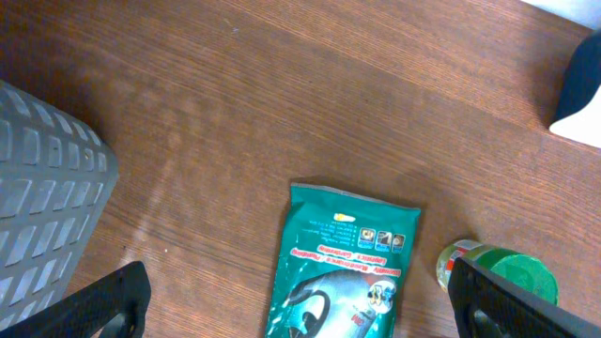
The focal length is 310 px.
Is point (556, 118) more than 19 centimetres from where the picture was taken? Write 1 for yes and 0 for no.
1
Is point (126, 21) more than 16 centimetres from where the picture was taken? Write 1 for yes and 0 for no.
1
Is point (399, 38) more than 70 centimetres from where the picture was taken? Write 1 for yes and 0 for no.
0
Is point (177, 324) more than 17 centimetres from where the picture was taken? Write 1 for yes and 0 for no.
1
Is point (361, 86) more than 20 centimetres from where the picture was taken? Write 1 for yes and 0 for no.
1
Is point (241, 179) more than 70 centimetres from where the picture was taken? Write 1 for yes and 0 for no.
0
